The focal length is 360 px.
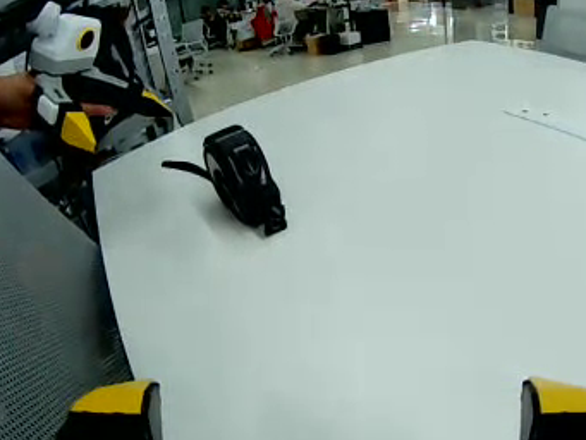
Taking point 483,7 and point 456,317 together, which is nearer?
point 456,317

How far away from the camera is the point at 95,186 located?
549 millimetres

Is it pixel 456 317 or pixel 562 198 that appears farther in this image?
pixel 562 198

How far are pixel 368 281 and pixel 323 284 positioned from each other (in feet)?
0.112

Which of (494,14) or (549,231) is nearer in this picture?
(549,231)

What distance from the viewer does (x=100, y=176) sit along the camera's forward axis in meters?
0.581

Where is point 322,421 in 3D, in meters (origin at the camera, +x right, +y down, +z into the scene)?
(0.013, 0.115, 0.184)

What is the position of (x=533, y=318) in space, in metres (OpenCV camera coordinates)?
(0.159, 0.068, 0.199)

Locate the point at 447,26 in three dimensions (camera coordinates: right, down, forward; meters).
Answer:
(2.245, -2.947, 4.566)

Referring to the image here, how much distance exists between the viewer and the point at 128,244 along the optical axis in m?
0.377

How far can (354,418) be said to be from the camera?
7.15 inches

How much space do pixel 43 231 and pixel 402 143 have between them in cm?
42.8

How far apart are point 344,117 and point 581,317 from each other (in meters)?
0.444

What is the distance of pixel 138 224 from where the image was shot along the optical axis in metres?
0.410

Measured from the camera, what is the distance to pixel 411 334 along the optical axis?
21.9 cm

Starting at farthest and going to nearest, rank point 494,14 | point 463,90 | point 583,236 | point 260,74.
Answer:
point 494,14
point 260,74
point 463,90
point 583,236

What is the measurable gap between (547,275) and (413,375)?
13.4 centimetres

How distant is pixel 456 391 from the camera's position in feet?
0.584

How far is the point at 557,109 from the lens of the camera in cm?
45.9

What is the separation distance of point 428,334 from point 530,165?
0.261 m

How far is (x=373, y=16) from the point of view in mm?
4036

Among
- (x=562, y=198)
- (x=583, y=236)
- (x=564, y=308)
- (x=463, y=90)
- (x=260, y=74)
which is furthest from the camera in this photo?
(x=260, y=74)

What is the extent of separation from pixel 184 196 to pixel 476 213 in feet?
1.089
